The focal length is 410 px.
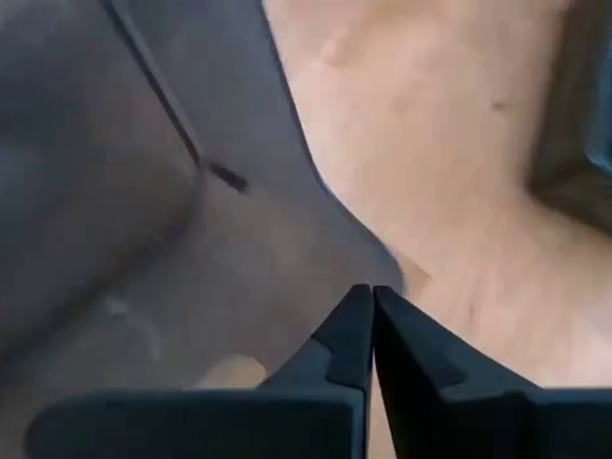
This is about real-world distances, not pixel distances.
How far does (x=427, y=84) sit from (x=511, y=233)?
0.080 metres

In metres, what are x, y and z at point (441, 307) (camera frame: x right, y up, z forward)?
(0.056, -0.032, 0.167)

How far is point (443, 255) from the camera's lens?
172 mm

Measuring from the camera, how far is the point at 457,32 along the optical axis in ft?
0.662

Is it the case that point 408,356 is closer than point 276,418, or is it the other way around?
point 276,418

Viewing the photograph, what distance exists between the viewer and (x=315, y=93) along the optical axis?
0.177 m

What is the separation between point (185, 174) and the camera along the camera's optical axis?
0.512 feet

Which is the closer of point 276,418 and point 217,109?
point 276,418

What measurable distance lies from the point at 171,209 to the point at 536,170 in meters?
0.161

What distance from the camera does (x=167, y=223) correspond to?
0.495ft

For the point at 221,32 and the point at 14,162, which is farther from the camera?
the point at 221,32

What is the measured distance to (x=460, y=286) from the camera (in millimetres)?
171

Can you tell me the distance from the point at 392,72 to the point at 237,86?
2.80 inches

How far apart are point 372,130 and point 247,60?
60 millimetres

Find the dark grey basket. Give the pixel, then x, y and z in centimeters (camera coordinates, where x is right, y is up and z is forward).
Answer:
(304, 276), at (0.0, -1.8, 15.8)

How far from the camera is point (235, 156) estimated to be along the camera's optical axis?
162 mm

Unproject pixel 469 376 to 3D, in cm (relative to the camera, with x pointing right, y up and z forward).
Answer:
(2.4, -2.1, 5.7)

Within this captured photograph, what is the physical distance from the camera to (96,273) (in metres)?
0.142
